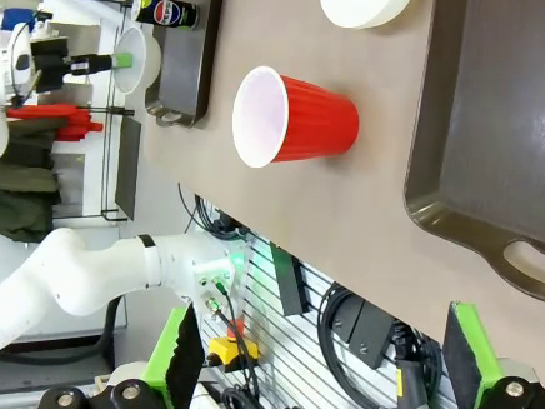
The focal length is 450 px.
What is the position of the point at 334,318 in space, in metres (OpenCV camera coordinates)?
(0.097, 0.184, 0.710)

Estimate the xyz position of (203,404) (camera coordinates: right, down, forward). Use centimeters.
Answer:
(-17.9, 49.3, 104.3)

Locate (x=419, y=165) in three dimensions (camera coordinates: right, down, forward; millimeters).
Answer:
(126, -33, 375)

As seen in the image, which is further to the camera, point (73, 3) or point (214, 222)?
point (73, 3)

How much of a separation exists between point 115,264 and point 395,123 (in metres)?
0.637

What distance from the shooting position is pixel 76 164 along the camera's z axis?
3.870 metres

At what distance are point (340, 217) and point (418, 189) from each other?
0.130 metres

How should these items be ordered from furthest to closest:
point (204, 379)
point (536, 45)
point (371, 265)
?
point (204, 379) → point (371, 265) → point (536, 45)

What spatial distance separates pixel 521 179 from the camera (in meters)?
0.313

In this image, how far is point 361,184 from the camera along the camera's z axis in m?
0.466

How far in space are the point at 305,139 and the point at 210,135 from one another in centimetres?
36.0

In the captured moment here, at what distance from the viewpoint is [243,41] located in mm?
655

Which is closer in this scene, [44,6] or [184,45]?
[184,45]

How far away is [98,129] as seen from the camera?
12.302 ft

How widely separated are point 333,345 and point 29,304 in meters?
0.536

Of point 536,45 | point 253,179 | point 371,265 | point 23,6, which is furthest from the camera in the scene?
point 23,6

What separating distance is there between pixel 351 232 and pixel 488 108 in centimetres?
20.4

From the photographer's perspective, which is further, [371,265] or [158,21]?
[158,21]

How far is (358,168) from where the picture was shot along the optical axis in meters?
0.470

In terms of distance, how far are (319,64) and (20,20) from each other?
341.9 cm

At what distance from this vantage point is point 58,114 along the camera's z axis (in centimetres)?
345.6

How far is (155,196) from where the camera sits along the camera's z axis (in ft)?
11.361

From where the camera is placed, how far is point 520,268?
31.1 centimetres
